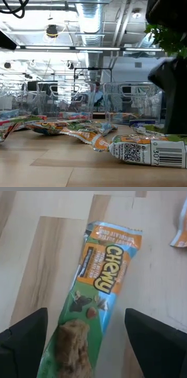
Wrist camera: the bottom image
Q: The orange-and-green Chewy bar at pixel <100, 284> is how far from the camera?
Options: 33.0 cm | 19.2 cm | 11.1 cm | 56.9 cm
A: 11.1 cm
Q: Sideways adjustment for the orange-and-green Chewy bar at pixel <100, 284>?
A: right by 0.9 cm
